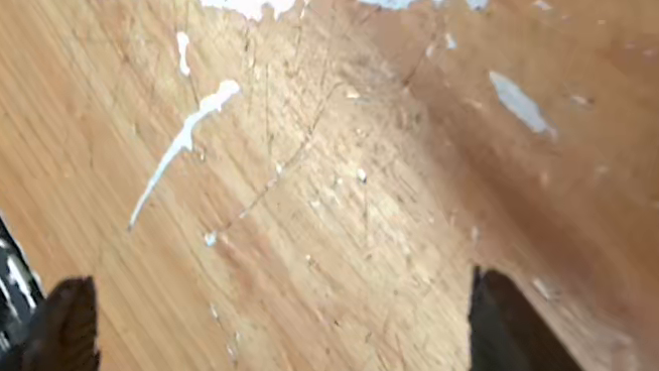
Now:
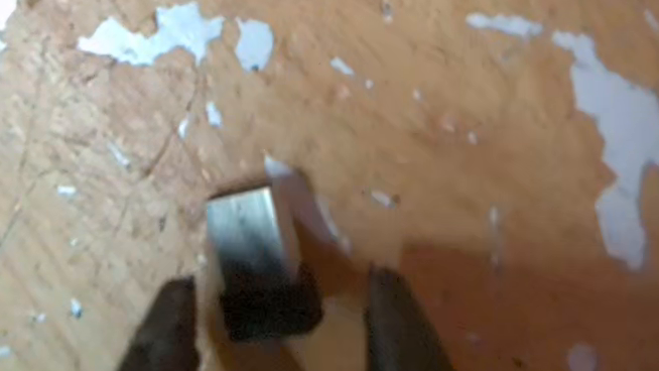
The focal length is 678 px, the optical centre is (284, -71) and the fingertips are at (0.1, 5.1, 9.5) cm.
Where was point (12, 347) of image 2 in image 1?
[322, 201]
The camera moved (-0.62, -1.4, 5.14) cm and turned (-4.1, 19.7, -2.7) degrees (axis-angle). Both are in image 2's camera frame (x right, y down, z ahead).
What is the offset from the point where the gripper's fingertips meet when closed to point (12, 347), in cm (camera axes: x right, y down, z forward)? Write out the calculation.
Same point in image 1: (322, 201)
Lens distortion: small
Without the rotation = (322, 201) rotated by (4.1, -19.7, 2.7) degrees = (73, 152)
Parallax in y = 152 − 347 = -195 px
Pixels from centre = 152 − (-71) = 223 px
Depth = (focal length × move down − pixels from centre × move ahead) / parallax = (678 × (-1.4) − 223 × 5.14) / (-195) = (-949.2 − 1146.22) / (-195) = -2095.42 / (-195) = 10.7 cm
Right of the camera ≈ -4.3 cm
Down from the camera ≈ 6.1 cm
Offset = (right, down, depth) − fingertips = (-4.3, 6.1, 10.7) − (0.1, 5.1, 9.5) = (-4.4, 1.0, 1.2) cm
If I closed now, would that point be between the fingertips? maybe
